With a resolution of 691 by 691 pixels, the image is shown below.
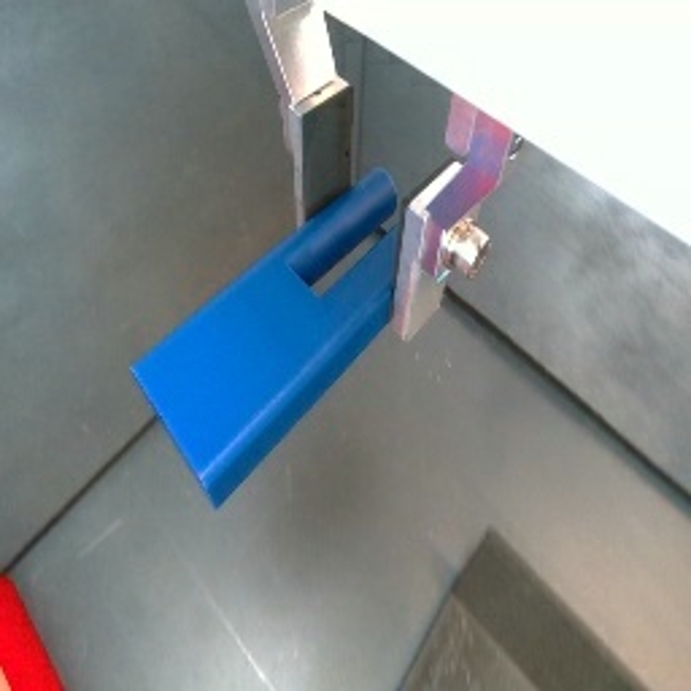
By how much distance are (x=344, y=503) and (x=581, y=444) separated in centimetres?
17.8

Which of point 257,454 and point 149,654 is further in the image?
point 149,654

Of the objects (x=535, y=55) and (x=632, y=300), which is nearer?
(x=535, y=55)

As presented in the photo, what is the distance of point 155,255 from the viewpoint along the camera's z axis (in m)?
0.291

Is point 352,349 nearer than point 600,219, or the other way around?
point 352,349

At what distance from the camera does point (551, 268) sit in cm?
31.7

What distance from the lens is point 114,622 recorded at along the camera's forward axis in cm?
25.1

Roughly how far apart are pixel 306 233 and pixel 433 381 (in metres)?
0.207

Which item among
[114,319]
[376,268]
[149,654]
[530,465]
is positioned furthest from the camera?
[530,465]

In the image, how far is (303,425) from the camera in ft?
1.011

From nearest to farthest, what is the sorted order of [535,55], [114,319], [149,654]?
[535,55] → [149,654] → [114,319]

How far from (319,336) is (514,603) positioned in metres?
0.193

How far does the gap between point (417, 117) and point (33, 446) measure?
0.336 metres

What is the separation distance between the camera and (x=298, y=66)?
0.128m

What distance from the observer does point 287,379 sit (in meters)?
0.116

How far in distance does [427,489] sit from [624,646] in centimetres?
13.4

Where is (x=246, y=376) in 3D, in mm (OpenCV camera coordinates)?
(-25, 6, 115)

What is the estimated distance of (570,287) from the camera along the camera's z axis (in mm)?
311

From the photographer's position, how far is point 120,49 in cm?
27.1

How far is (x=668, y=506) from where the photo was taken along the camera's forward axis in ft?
0.953

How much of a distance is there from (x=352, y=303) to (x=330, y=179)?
4.0cm

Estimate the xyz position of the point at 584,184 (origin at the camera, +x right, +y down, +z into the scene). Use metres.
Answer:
(0.180, -0.089, 0.305)

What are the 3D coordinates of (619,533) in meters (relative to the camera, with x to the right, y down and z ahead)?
(0.190, 0.094, 0.282)
